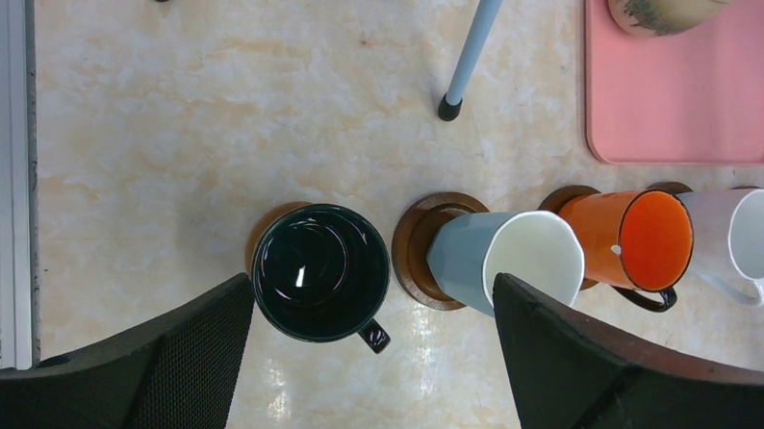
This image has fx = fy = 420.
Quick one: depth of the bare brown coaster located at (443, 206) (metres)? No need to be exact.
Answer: That's 0.38 m.
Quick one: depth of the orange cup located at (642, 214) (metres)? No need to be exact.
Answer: That's 0.38 m.
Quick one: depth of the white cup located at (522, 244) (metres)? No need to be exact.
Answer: That's 0.31 m.
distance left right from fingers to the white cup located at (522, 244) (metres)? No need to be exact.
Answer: For the white cup located at (522, 244): 0.11 m to the right.
